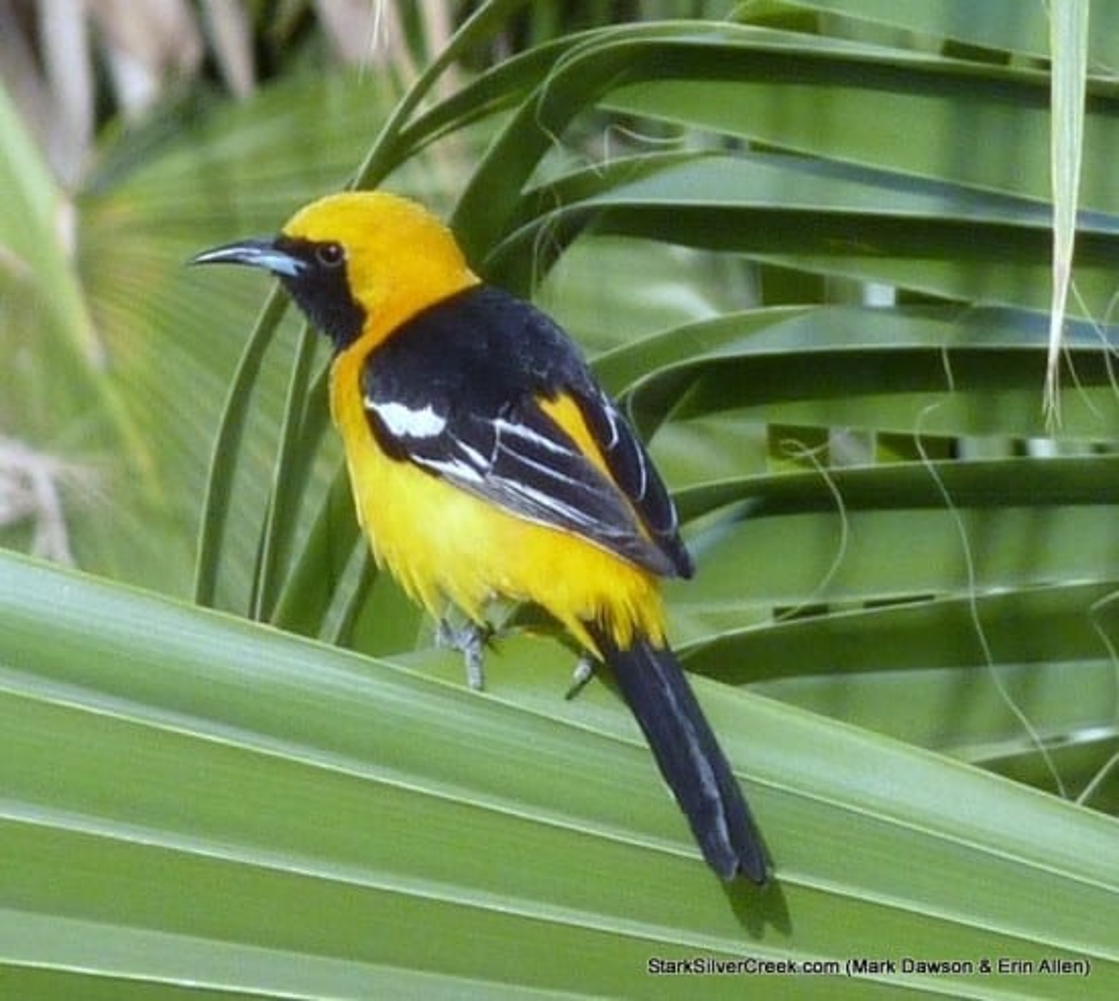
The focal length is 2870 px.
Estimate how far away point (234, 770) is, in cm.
36.6
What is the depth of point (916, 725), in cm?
47.5
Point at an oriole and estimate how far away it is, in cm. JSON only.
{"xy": [499, 473], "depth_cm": 55.4}
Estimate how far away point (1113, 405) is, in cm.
47.5
